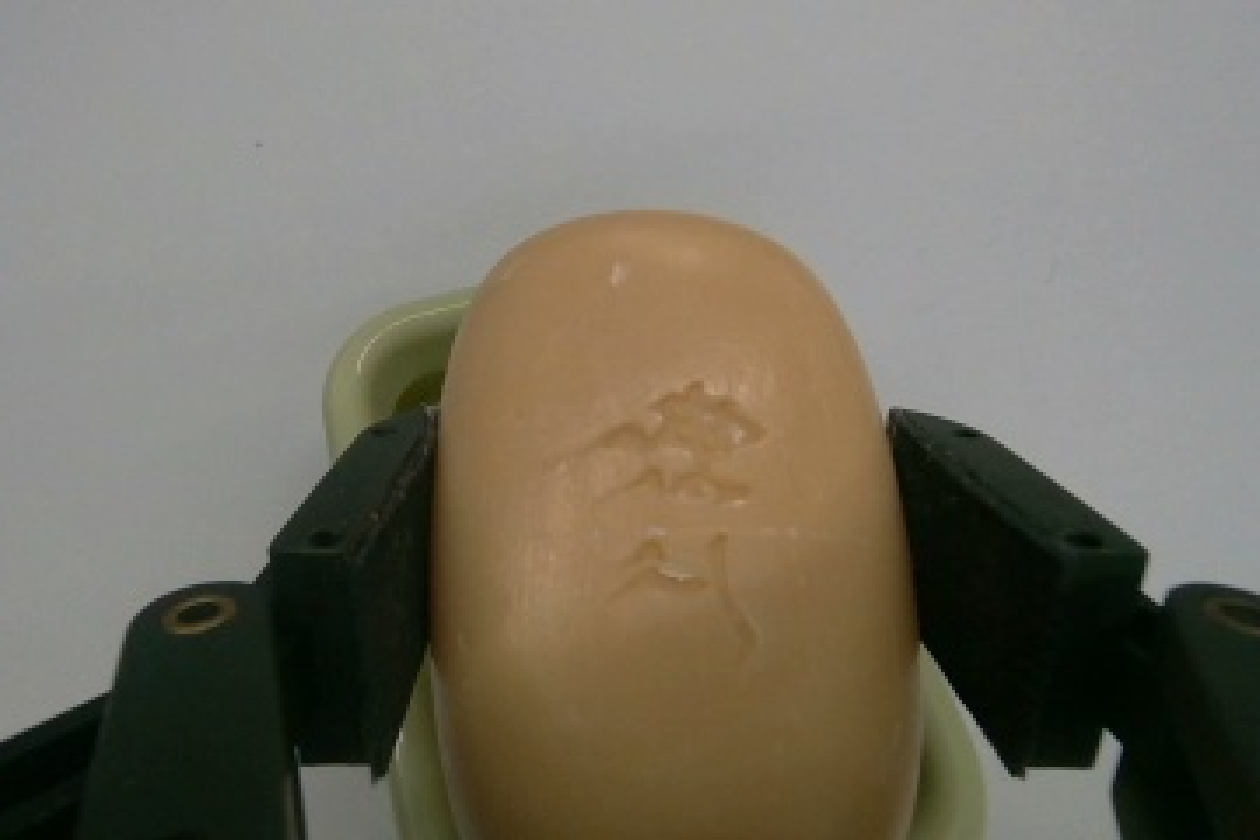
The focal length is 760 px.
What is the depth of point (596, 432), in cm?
8.1
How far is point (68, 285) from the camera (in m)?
0.19
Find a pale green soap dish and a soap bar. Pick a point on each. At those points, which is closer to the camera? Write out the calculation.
Pale green soap dish: at (386, 372), depth ~ 14.3 cm
Soap bar: at (673, 638), depth ~ 7.2 cm
Compare the depths: 7.2 < 14.3
Answer: soap bar
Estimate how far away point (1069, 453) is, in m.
0.17
